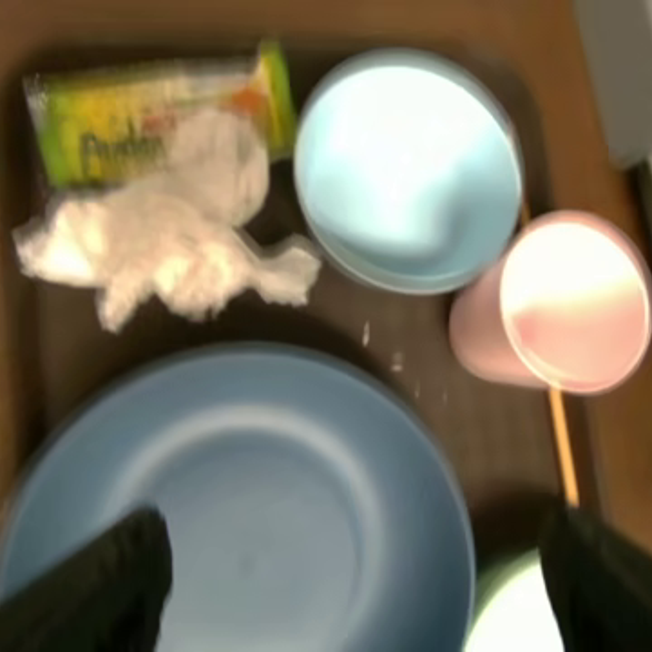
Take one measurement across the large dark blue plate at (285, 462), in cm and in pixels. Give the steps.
Actual size ≈ 19.3 cm
Opposite edges: (17, 498), (460, 498)
Apparent size = 460 - 17 = 443 px
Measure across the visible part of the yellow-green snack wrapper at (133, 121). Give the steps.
Actual size ≈ 12.8 cm
Opposite edges: (36, 136), (290, 98)
Apparent size = √((290 - 36)² + (136 - 98)²) = 257 px
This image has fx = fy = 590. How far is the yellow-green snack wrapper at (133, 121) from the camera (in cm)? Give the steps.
Distance from the camera = focal length · actual size / apparent size = 590 · 12.8 / 257 = 29.4 cm
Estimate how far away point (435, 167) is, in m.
0.342
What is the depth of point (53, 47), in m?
0.307
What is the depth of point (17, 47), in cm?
30.3
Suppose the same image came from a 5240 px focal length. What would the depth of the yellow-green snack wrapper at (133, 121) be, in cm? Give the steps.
Distance from the camera = focal length · actual size / apparent size = 5240 · 12.8 / 257 = 261.0 cm
